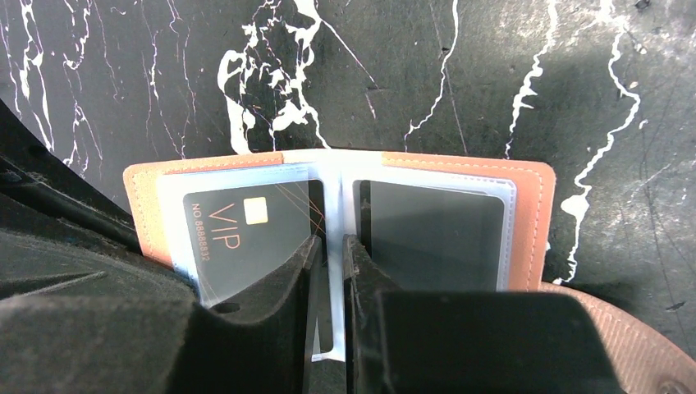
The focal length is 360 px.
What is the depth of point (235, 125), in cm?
17.0
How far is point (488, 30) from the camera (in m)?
0.108
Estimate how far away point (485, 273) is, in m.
0.118
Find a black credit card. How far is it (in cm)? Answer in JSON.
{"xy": [431, 229], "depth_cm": 12.3}
